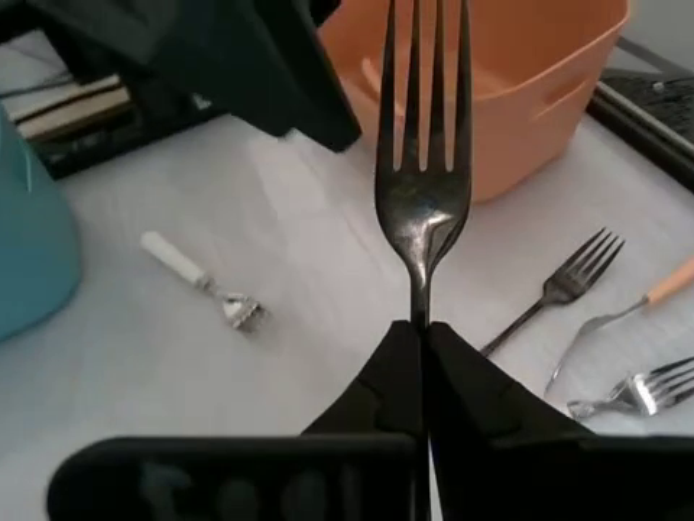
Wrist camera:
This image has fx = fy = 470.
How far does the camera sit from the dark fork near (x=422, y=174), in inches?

Maybe 4.4 in.

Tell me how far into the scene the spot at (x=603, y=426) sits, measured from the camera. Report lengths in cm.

It's roughly 25.7 cm from the lens.

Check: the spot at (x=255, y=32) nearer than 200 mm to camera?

yes

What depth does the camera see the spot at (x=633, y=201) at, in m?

It's roughly 0.354 m from the lens.

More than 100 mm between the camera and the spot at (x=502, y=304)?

yes

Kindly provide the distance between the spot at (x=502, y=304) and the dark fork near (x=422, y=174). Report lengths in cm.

roughly 23.6 cm

